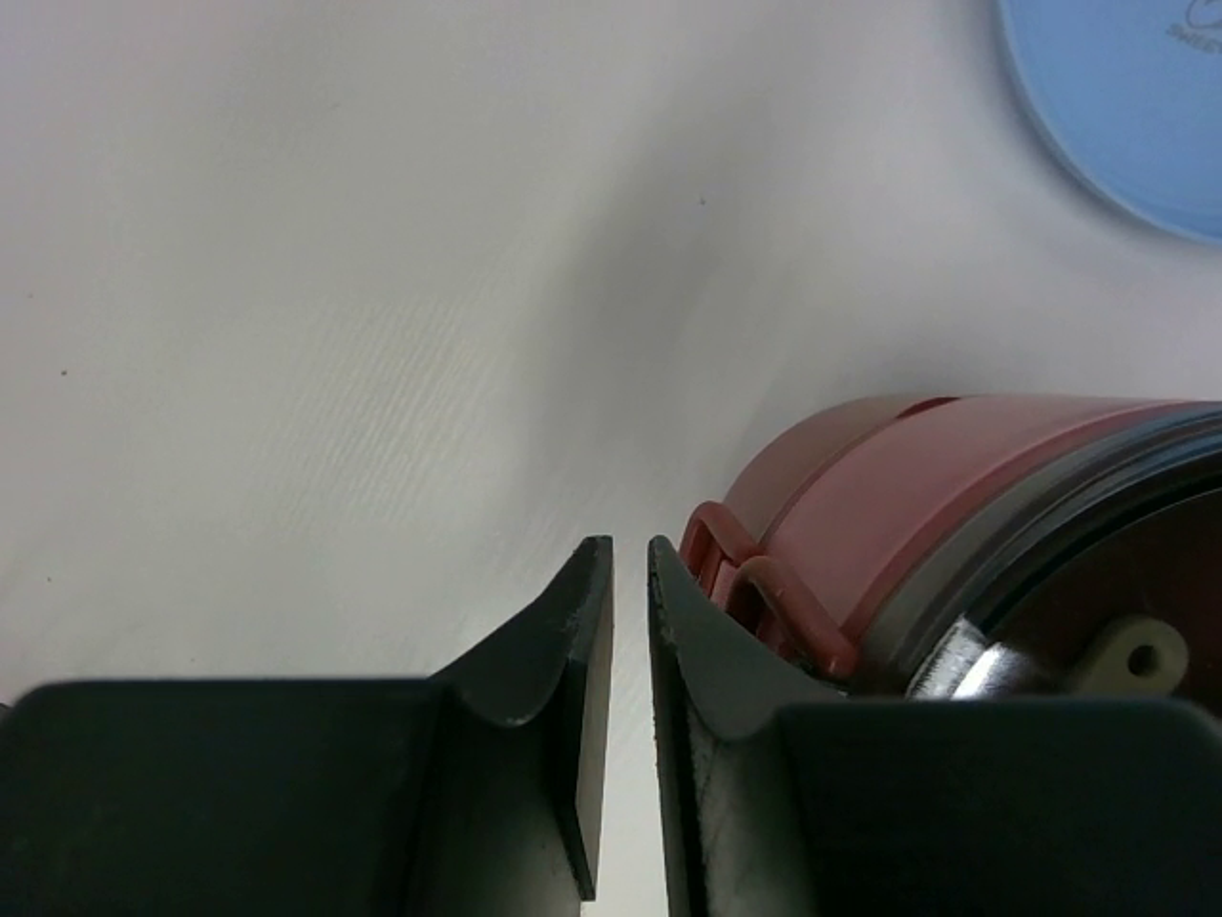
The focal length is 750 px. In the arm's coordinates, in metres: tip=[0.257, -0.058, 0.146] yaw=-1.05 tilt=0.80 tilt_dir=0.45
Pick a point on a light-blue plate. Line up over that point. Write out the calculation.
Light-blue plate: at (1117, 77)
Where the gripper would land: (607, 483)
Gap right in the image ≈ 0.187 m
Gap up in the image ≈ 0.147 m
Image right, in the arm's axes = (cos(yaw), sin(yaw)) = (cos(-1.05), sin(-1.05)) = (0.498, -0.867)
Image up, in the arm's axes = (-sin(yaw), cos(yaw)) = (0.867, 0.498)
Move = gap right × image right + gap up × image up = 0.187 × (0.498, -0.867) + 0.147 × (0.867, 0.498) = (0.221, -0.089) m
Target = tip + move = (0.257, -0.058) + (0.221, -0.089) = (0.478, -0.147) m
Distance to move = √(0.221² + (-0.089)²) = 0.238 m
Lined up already (within 0.02 m)? 0.238 ≥ 0.02, so no
